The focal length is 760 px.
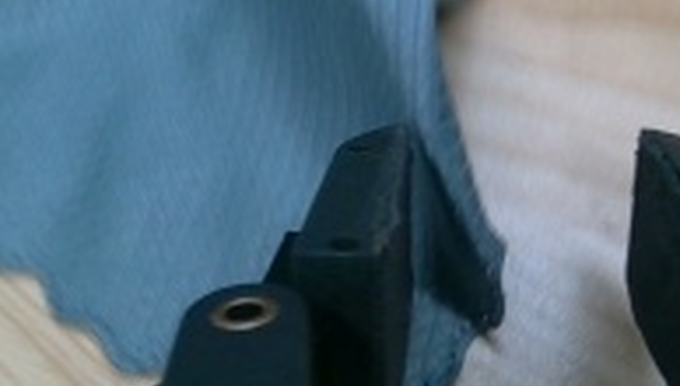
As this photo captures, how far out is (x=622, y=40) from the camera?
0.132 m

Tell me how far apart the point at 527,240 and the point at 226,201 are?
0.045 m

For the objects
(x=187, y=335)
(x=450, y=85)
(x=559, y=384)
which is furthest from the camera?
(x=450, y=85)

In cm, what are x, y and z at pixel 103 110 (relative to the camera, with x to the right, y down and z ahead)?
(-3.5, -1.3, 12.1)

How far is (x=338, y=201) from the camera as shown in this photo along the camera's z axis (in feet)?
0.264

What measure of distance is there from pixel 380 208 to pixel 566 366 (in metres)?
0.044

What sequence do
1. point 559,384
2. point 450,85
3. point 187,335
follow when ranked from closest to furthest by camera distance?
point 187,335 → point 559,384 → point 450,85

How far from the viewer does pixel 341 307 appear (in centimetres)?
7.2

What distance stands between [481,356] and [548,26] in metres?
0.063

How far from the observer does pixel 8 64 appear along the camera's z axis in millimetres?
129

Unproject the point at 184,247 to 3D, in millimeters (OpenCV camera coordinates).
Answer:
(-20, 7, 106)

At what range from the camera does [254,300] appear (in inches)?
2.81

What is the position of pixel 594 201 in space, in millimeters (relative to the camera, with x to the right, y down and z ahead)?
(40, 1, 117)

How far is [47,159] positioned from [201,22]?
0.035 m

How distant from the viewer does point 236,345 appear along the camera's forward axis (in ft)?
0.217

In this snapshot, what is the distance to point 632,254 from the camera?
10.0cm

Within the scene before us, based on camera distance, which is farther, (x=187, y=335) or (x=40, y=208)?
(x=40, y=208)

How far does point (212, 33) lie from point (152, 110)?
19mm

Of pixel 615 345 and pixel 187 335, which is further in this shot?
pixel 615 345

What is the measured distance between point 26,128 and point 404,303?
6.7 centimetres

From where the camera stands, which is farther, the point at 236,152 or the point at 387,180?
the point at 236,152

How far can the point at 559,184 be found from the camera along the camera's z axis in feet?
0.390

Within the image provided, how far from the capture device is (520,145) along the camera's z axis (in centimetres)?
12.3
